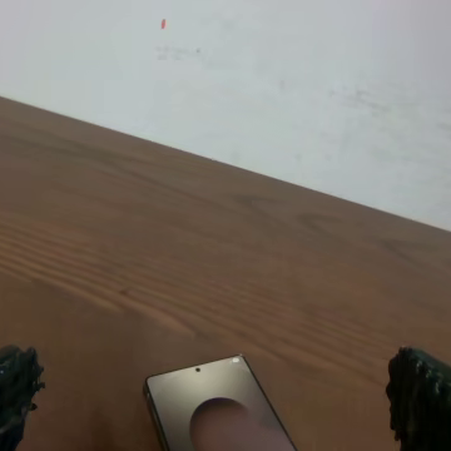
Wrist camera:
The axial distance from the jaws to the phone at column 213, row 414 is 112 mm.
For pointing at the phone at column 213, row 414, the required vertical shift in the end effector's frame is down.
